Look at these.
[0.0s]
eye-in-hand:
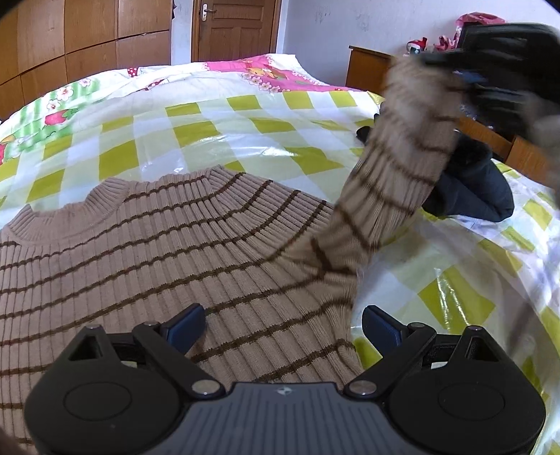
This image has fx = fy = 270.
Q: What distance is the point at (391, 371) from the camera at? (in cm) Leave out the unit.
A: 6.2
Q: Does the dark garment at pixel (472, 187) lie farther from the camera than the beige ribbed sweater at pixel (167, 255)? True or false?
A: True.
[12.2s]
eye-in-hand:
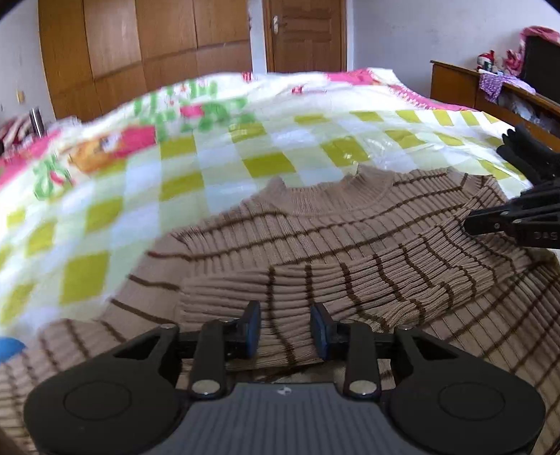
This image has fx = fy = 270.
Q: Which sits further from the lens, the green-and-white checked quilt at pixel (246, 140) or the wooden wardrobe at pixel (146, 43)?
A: wooden wardrobe
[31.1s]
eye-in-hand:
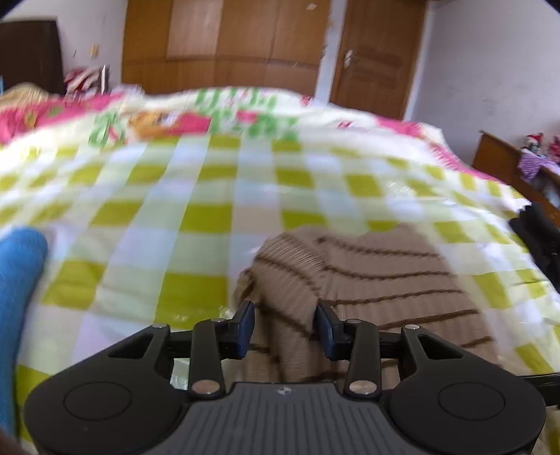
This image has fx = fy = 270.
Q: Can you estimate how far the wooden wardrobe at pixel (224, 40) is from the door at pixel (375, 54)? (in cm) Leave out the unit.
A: 154.0
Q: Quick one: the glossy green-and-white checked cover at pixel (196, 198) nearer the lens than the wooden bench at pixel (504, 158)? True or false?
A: True.
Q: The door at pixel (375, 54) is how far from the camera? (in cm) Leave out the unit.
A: 222.1
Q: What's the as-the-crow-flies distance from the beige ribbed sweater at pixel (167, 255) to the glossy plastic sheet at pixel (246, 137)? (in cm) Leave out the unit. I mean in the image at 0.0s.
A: 20.0
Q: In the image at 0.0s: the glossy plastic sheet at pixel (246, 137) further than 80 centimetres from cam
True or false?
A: False.
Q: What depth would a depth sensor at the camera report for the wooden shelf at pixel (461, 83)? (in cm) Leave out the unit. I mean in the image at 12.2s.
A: 101.5
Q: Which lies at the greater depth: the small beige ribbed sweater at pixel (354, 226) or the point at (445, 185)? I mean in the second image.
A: point at (445, 185)
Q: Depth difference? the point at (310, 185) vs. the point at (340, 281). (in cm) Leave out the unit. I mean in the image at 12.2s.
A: 11.3
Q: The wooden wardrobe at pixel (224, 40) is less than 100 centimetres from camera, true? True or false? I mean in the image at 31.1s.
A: False.
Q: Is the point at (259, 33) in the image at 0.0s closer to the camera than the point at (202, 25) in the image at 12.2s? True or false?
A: False.
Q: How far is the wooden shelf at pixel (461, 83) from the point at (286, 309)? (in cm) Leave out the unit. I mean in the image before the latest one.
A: 151.3
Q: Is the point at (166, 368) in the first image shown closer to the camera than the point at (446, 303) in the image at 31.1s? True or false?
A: True.
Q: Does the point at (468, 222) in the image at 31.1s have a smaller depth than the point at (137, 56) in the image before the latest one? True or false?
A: True.
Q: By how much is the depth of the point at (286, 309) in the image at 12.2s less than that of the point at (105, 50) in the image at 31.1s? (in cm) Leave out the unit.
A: 116.7
